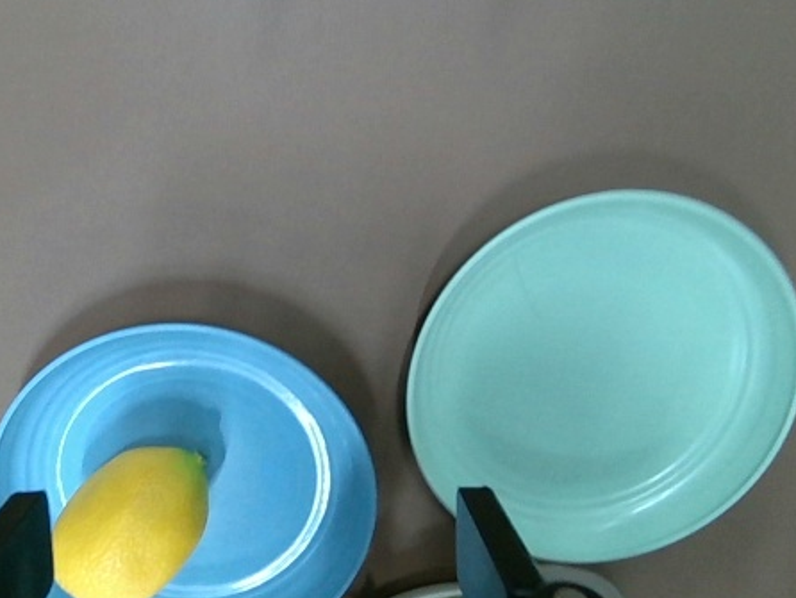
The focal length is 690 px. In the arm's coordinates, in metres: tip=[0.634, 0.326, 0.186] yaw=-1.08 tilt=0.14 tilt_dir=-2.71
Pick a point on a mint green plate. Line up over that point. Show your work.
Mint green plate: pixel (611, 359)
Where the gripper would land: (277, 271)
Offset right in the image ≈ 0.171 m
Offset up in the image ≈ -0.048 m
Image right, in the arm's axes = (cos(yaw), sin(yaw)) = (cos(-1.08), sin(-1.08)) = (0.471, -0.882)
Image up, in the arm's axes = (-sin(yaw), cos(yaw)) = (0.882, 0.471)
Move = offset right × image right + offset up × image up = 0.171 × (0.471, -0.882) + (-0.048) × (0.882, 0.471) = (0.038, -0.173) m
New position = tip + move = (0.634, 0.326) + (0.038, -0.173) = (0.672, 0.153) m
Distance to move = √(0.038² + (-0.173)²) = 0.177 m
Lined up before moving (within 0.02 m)? 0.177 ≥ 0.02, so no
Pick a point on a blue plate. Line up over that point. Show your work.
Blue plate: pixel (286, 539)
Where the gripper would land: (277, 271)
Offset right in the image ≈ 0.001 m
Offset up in the image ≈ -0.149 m
Image right, in the arm's axes = (cos(yaw), sin(yaw)) = (cos(-1.08), sin(-1.08)) = (0.471, -0.882)
Image up, in the arm's axes = (-sin(yaw), cos(yaw)) = (0.882, 0.471)
Move = offset right × image right + offset up × image up = 0.001 × (0.471, -0.882) + (-0.149) × (0.882, 0.471) = (-0.131, -0.071) m
New position = tip + move = (0.634, 0.326) + (-0.131, -0.071) = (0.503, 0.255) m
Distance to move = √((-0.131)² + (-0.071)²) = 0.149 m
Lined up before moving (within 0.02 m)? 0.149 ≥ 0.02, so no
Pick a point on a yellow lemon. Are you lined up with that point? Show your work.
Yellow lemon: pixel (127, 531)
Where the gripper would land: (277, 271)
Offset right in the image ≈ -0.067 m
Offset up in the image ≈ -0.098 m
Image right, in the arm's axes = (cos(yaw), sin(yaw)) = (cos(-1.08), sin(-1.08)) = (0.471, -0.882)
Image up, in the arm's axes = (-sin(yaw), cos(yaw)) = (0.882, 0.471)
Move = offset right × image right + offset up × image up = -0.067 × (0.471, -0.882) + (-0.098) × (0.882, 0.471) = (-0.118, 0.013) m
New position = tip + move = (0.634, 0.326) + (-0.118, 0.013) = (0.516, 0.339) m
Distance to move = √((-0.118)² + 0.013²) = 0.119 m
Lined up (within 0.02 m)? 0.119 ≥ 0.02, so no
